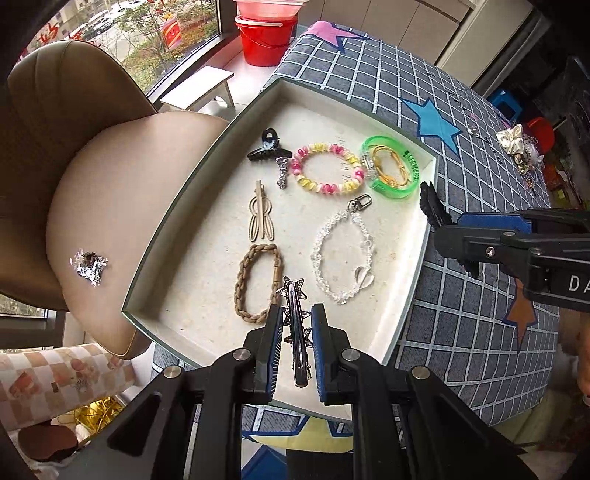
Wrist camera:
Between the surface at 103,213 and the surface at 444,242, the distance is 0.49 m.
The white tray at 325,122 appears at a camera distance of 0.24 m.
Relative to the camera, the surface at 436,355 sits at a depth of 0.20 m.
